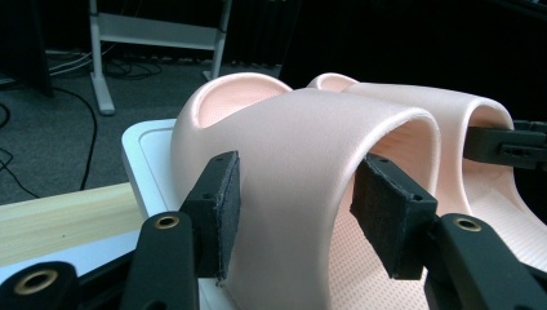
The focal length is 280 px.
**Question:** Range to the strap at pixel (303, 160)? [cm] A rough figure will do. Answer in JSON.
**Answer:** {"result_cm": 8}

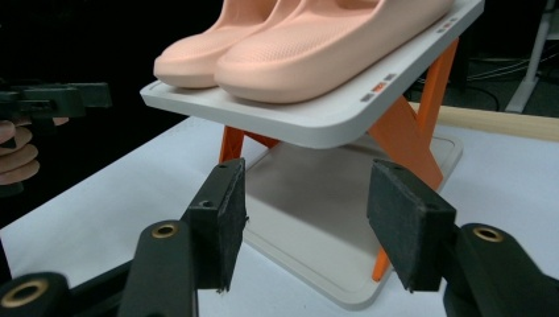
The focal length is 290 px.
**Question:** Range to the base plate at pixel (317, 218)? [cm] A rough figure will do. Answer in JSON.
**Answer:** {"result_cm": 31}

